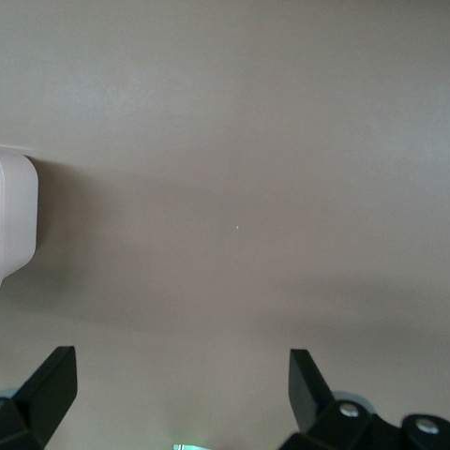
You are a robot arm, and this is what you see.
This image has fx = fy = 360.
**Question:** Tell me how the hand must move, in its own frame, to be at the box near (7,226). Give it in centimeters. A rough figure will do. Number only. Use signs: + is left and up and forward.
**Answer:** [+26, +2, +33]

